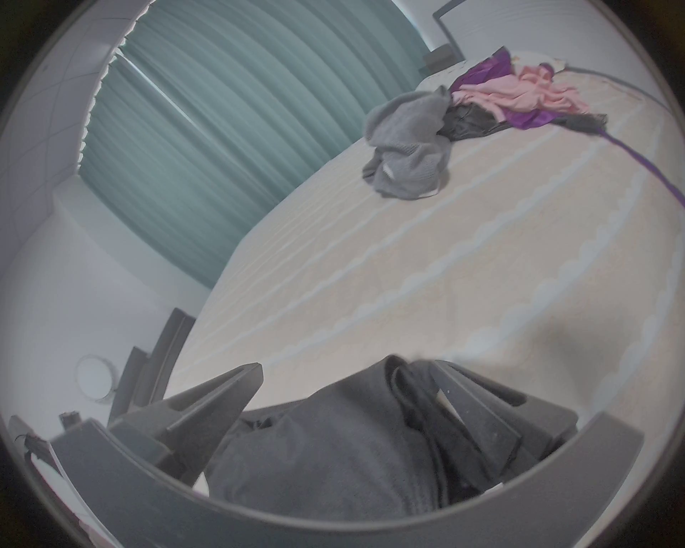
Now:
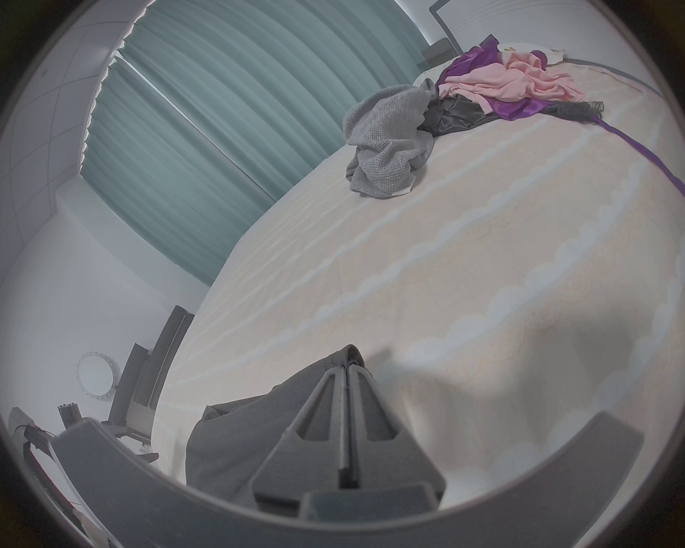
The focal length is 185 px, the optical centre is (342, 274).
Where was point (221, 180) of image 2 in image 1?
[222, 182]
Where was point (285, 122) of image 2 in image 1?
[288, 123]
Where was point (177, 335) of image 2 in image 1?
[176, 339]
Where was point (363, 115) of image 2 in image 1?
[385, 117]
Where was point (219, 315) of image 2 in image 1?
[228, 318]
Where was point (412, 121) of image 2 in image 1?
[433, 126]
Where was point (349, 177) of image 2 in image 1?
[367, 177]
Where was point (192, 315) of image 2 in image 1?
[192, 317]
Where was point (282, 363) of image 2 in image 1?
[320, 365]
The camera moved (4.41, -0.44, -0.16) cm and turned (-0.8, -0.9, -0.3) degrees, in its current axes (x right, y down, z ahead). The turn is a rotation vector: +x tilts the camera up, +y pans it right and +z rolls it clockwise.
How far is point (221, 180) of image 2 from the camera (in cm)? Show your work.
Match in image 1: (222, 182)
Lens distortion: too large to triangulate
Depth by eye ~ 131.9 cm
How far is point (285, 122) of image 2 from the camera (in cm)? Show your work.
Match in image 1: (288, 123)
Lens distortion: too large to triangulate
Depth by eye ~ 106.0 cm
